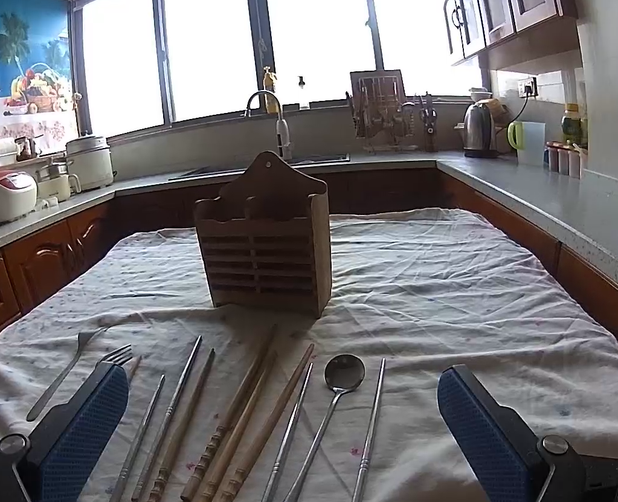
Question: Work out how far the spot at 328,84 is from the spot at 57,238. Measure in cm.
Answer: 163 centimetres

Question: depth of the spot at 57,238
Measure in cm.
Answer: 118 centimetres

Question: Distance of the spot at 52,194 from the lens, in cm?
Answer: 143 centimetres

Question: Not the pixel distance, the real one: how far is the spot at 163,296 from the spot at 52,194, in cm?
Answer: 140 centimetres

